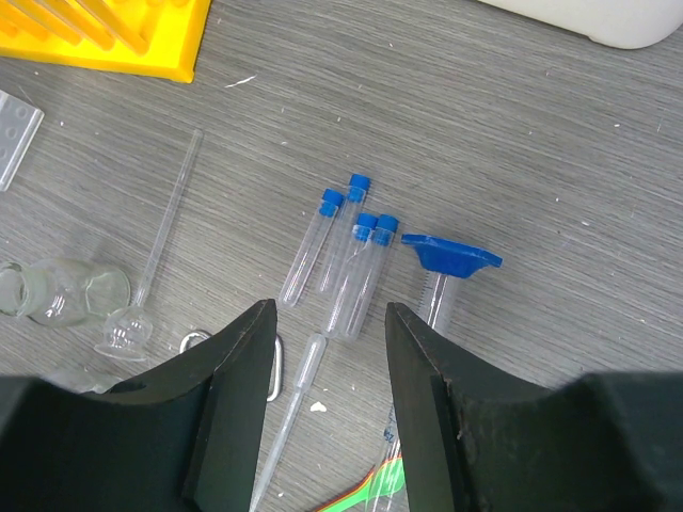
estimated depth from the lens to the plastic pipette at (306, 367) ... 28cm.
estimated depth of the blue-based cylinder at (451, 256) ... 22cm.
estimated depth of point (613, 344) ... 24cm.
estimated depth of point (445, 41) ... 28cm.
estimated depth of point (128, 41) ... 30cm.
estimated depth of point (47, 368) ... 32cm.
